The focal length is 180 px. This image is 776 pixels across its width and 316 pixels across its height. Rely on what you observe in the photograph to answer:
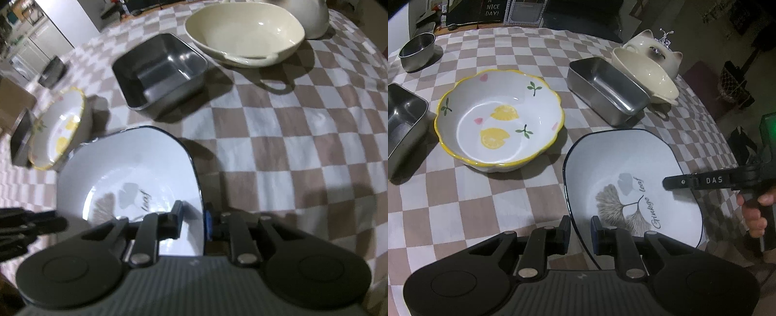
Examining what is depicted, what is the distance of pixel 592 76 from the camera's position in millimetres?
315

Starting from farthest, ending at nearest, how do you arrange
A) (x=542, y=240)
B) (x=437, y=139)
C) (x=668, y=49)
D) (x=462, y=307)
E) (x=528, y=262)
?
1. (x=668, y=49)
2. (x=437, y=139)
3. (x=542, y=240)
4. (x=528, y=262)
5. (x=462, y=307)

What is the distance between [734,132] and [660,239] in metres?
2.09

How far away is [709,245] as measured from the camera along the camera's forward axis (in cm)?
23.0

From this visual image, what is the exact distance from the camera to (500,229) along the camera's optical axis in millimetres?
144

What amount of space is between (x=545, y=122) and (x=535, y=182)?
7.5cm

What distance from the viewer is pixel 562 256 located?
5.97 inches

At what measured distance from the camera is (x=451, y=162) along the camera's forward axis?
156mm

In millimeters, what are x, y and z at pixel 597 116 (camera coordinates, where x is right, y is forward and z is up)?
(23, 270, 63)

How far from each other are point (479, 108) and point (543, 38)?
0.27 metres

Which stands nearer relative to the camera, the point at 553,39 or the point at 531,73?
the point at 531,73

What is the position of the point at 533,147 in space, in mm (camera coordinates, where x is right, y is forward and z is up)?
(-54, 200, 13)

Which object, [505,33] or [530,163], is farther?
[505,33]

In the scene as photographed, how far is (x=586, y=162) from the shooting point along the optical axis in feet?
0.61

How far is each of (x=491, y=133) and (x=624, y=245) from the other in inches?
7.17

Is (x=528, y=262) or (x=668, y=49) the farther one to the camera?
(x=668, y=49)

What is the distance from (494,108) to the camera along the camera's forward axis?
211mm

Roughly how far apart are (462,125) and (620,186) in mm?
204

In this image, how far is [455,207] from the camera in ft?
0.45

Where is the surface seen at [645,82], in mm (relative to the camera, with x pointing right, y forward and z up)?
(160, 418, 195)

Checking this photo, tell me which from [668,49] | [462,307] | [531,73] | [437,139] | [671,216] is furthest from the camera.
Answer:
[668,49]

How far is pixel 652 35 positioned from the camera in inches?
15.65

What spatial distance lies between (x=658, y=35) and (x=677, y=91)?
9.228 feet
